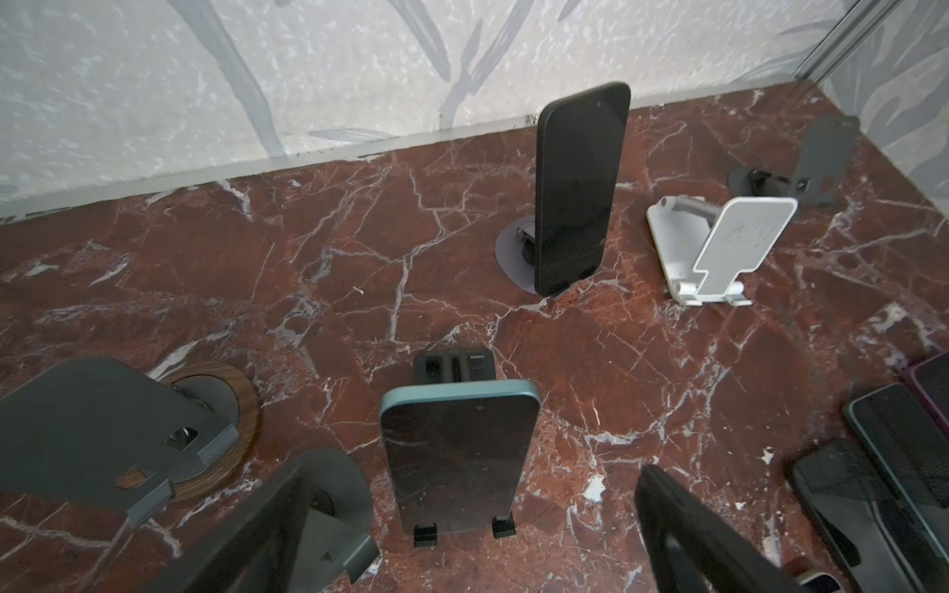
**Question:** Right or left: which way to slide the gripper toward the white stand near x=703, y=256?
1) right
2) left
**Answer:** 1

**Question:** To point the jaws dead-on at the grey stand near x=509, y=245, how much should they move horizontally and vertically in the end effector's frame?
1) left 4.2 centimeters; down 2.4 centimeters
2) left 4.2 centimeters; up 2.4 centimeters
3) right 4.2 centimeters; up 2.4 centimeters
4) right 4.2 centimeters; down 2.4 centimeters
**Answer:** 4

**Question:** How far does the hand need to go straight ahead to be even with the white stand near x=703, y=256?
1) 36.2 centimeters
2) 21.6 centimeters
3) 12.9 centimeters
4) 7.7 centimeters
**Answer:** 2

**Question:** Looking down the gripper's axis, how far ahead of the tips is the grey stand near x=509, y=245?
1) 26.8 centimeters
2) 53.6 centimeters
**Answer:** 1

